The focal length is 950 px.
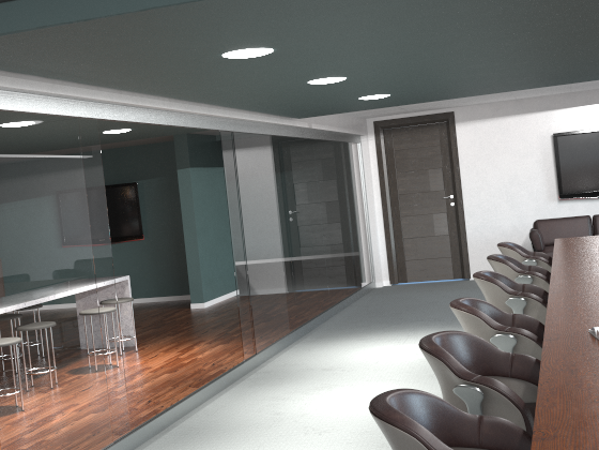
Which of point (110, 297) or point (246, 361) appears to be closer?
point (110, 297)

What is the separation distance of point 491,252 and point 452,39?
7587 millimetres

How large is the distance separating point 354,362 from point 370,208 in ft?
17.0

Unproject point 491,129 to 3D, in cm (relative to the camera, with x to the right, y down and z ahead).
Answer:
(240, -120, 1198)

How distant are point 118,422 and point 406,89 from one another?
3.42m

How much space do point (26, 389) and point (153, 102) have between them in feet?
7.07

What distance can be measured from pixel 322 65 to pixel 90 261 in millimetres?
1670

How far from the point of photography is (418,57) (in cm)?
536

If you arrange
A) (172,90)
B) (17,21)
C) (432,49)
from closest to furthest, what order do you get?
(17,21) → (432,49) → (172,90)

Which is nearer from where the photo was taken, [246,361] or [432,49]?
[432,49]

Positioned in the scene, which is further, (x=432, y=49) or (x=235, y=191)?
(x=235, y=191)

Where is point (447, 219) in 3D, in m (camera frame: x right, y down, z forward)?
(1.89, -0.08, 12.25)

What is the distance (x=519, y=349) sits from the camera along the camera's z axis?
4.31 meters

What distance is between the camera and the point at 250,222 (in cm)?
776

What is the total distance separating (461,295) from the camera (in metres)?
10.8

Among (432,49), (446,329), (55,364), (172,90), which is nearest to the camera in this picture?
(55,364)

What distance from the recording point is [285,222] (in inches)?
343

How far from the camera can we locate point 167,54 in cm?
425

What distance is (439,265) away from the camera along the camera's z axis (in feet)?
40.4

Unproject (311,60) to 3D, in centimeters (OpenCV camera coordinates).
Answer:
(6, -87, 500)

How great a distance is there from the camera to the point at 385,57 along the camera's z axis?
17.1 ft

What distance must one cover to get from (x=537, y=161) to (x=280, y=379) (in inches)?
241

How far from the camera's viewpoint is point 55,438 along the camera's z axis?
4.58m
